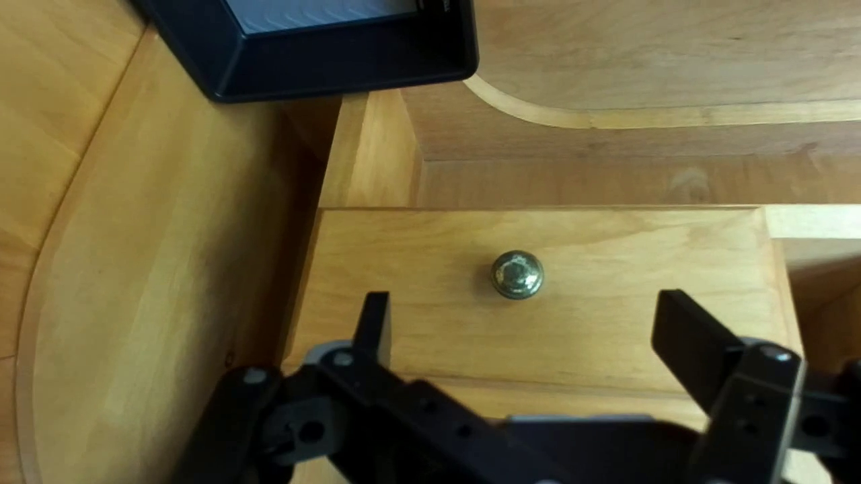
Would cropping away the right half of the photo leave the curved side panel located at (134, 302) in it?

Yes

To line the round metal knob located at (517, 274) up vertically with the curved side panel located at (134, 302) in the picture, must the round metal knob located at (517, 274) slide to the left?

Yes

